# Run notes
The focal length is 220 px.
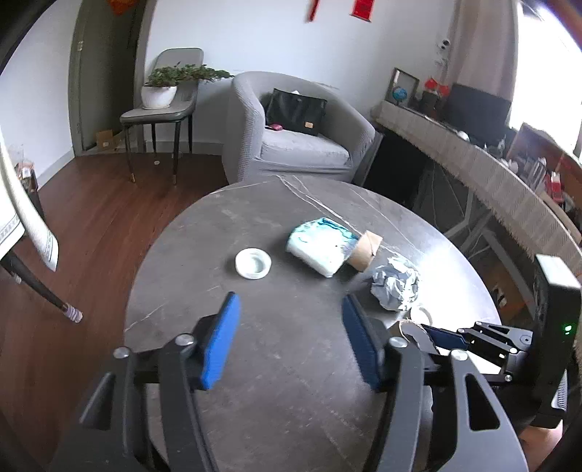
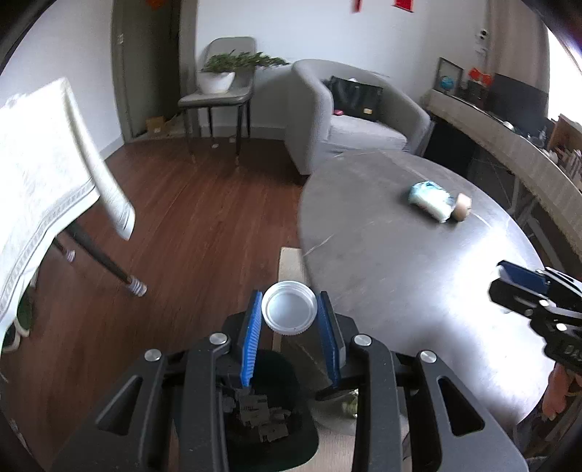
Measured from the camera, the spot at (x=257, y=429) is 41.7 cm away.
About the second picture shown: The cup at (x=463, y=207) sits 23.1 cm from the camera.
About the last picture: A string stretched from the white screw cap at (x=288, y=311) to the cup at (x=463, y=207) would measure 27.1 cm.
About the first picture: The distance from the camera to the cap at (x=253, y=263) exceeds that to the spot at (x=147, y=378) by 14.8 cm.
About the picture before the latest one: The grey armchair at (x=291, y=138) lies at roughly 99.7 cm from the camera.
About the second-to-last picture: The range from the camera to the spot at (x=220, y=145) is 148.1 cm.
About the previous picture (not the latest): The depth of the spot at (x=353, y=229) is 29.1 cm.
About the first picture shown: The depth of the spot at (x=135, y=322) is 13.9 cm.
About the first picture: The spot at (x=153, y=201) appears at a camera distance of 102.5 cm.
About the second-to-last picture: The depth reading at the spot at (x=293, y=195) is 32.2 cm.
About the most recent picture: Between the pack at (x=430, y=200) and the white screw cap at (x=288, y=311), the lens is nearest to the white screw cap.
